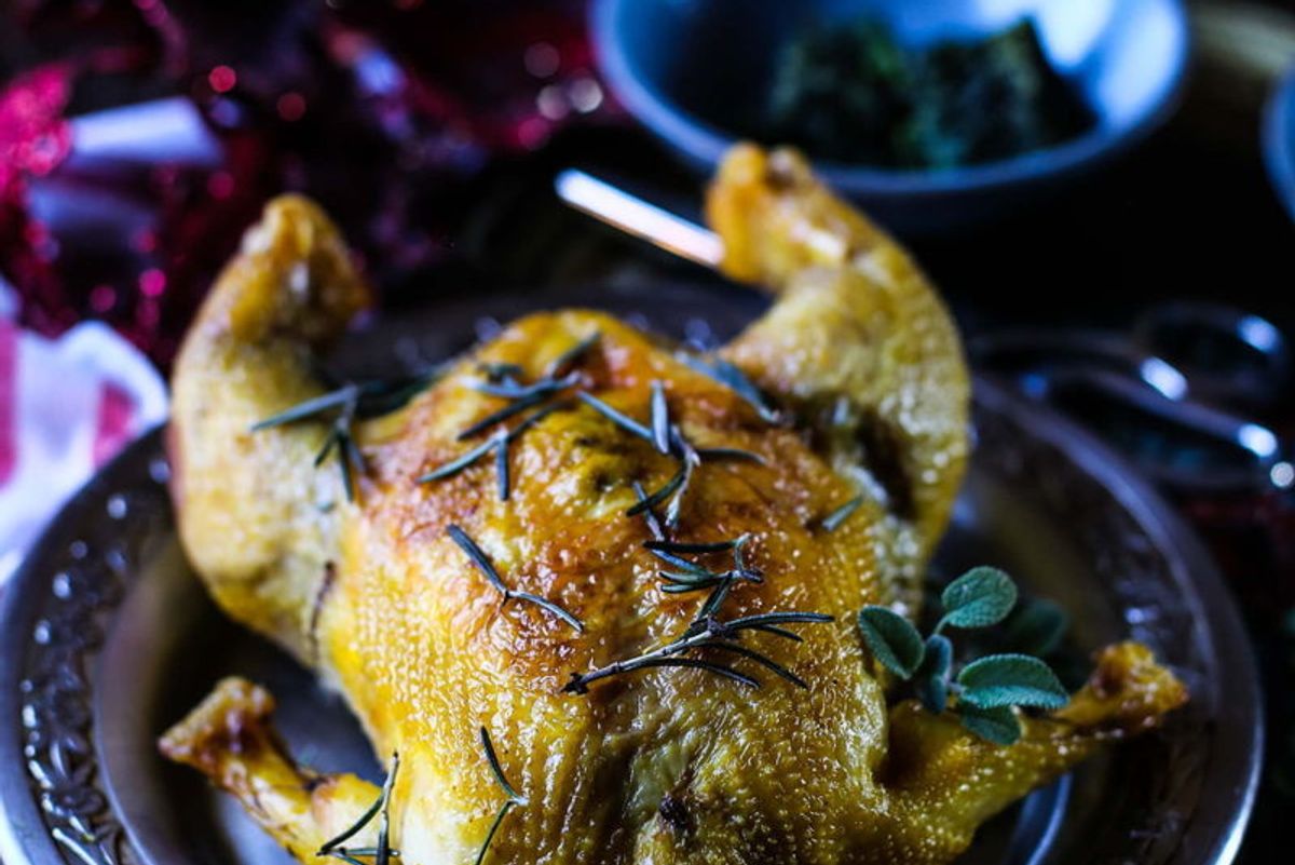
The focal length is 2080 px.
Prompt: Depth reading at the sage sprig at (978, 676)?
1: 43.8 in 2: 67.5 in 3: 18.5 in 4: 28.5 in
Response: 3

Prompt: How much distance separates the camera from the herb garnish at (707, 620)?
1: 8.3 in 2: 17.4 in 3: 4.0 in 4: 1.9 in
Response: 2

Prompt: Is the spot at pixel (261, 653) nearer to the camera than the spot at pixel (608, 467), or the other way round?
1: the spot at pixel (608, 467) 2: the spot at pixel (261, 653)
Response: 1

